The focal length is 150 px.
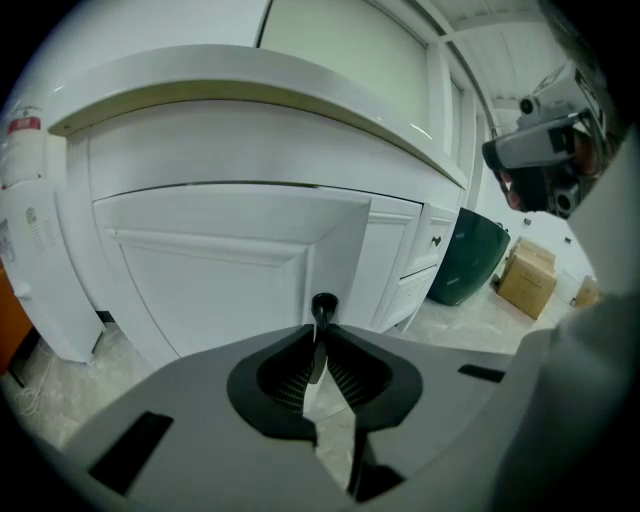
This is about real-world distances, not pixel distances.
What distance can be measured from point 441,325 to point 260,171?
3.956 ft

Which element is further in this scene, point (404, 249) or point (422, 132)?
point (404, 249)

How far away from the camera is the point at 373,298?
0.40 meters

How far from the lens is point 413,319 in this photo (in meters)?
0.82

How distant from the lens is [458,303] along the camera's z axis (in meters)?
0.89

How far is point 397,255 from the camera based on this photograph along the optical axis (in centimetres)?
36.2

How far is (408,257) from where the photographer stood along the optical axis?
1.286 ft

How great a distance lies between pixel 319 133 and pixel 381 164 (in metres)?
0.12

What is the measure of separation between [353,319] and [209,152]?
1.500ft

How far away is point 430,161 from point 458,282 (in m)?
1.02

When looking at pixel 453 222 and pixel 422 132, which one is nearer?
pixel 422 132

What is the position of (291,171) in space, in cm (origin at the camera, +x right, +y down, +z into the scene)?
(-3.6, -10.3, 17.1)

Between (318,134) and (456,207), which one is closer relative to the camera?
(318,134)

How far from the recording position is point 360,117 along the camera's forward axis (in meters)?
0.15

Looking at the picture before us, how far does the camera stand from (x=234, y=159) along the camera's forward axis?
0.14 metres

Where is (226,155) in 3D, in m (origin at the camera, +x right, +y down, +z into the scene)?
(-0.101, -0.107, 0.130)

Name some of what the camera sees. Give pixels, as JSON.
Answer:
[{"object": "green bin", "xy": [471, 262]}, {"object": "black knob", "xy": [323, 303]}]

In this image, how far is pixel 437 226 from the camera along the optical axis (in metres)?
0.41
